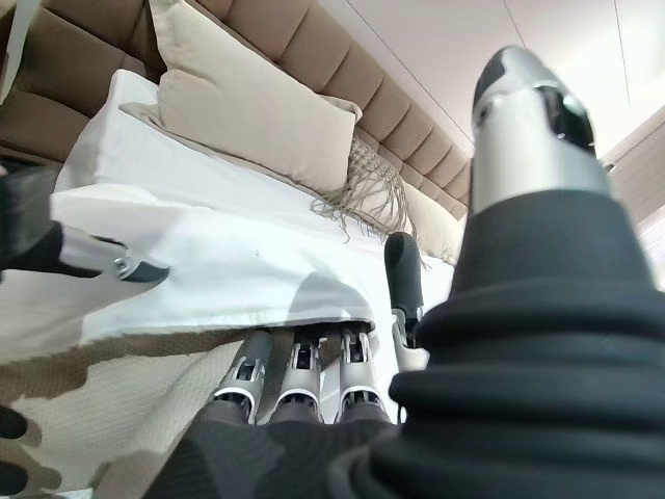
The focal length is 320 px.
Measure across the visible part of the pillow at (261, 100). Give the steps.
True size ≈ 56.5 cm
Endpoints: (166, 62), (351, 136)
Apparent size = √((351 − 166)² + (136 − 62)²) = 199 px
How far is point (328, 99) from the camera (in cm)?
110.5
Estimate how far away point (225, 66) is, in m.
0.78
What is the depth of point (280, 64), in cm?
99.6
